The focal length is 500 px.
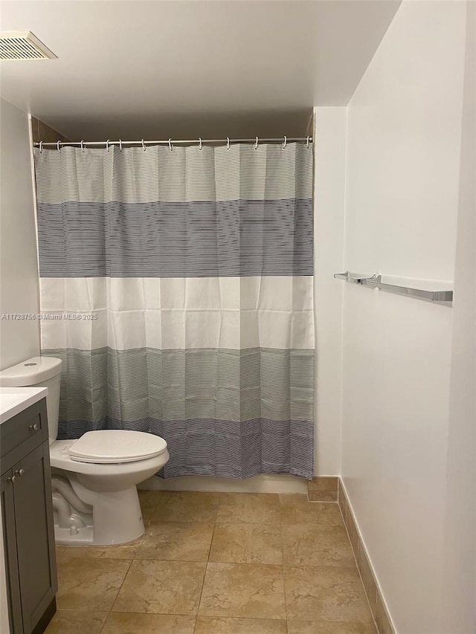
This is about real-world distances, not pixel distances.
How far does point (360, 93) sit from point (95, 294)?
1.74m

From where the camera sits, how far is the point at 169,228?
2812 millimetres

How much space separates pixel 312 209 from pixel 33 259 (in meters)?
1.59

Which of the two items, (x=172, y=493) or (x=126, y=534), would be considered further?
(x=172, y=493)

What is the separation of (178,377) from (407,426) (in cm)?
162

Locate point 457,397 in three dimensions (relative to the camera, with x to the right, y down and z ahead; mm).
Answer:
(486, 177, 1113)

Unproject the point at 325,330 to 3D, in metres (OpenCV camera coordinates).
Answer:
(0.49, 0.07, 2.81)

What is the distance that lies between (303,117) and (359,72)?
2.38 feet

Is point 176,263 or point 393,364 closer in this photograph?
point 393,364

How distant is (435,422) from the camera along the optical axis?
1.29 meters

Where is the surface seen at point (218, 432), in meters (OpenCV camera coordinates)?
(-0.11, 0.67, 2.91)

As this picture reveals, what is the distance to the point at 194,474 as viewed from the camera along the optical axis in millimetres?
2959

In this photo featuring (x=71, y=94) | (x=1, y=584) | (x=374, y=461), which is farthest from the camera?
(x=71, y=94)

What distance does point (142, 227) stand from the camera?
2834 mm

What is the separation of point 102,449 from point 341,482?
1.32 meters

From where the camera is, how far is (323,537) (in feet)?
8.32

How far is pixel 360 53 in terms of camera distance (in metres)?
1.97

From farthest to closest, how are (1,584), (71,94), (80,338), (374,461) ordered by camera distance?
(80,338) → (71,94) → (374,461) → (1,584)

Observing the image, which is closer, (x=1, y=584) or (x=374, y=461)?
(x=1, y=584)

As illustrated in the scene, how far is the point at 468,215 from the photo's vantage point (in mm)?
1078

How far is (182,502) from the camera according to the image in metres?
2.91

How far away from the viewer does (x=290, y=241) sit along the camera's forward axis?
109 inches

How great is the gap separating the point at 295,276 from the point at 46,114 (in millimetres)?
1622
